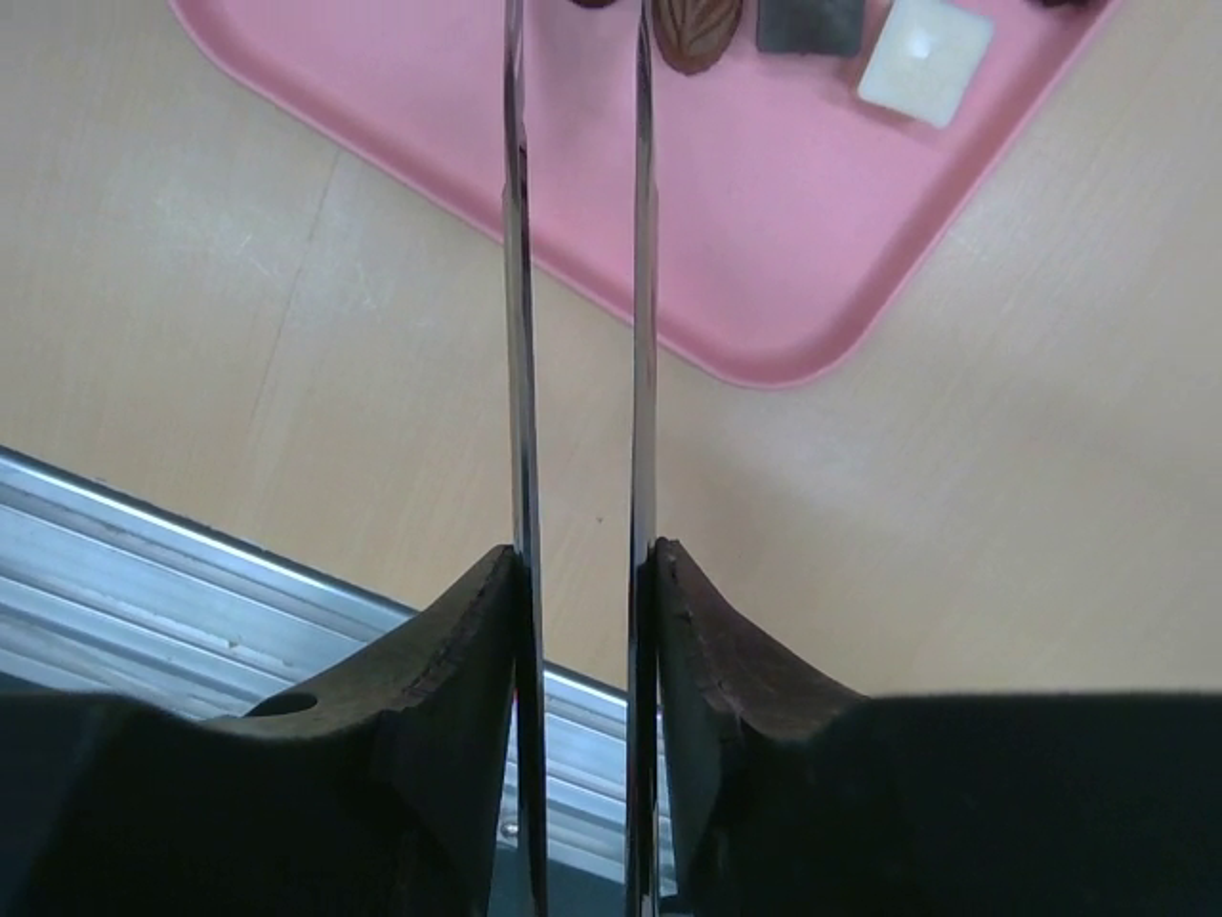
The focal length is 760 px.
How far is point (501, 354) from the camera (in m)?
0.237
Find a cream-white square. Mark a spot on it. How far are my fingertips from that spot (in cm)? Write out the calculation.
Where the fingertips would meet: at (588, 562), depth: about 14.9 cm
Cream-white square: at (930, 46), depth: about 19.0 cm
Ahead = object depth - fingertip depth = 19.0 - 14.9 = 4.1 cm
Right of the fingertips: about 8.6 cm
Down from the fingertips: about -12.5 cm
Straight-line distance = sqrt(ahead^2 + right^2 + down^2) = sqrt(4.1^2 + 8.6^2 + (-12.5)^2) = 15.7 cm
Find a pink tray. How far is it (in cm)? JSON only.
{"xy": [808, 199], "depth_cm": 21.9}
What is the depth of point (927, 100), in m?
0.195
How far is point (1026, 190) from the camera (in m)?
0.220
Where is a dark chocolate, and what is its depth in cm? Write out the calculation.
Pixel: (791, 27)
Opposite edges: (757, 28), (863, 28)
Span in the image = 863 - 757 = 106 px
Real span: about 2.7 cm
Depth = focal length * real span / span in the image = 760 * 2.7 / 106 = 19.4 cm
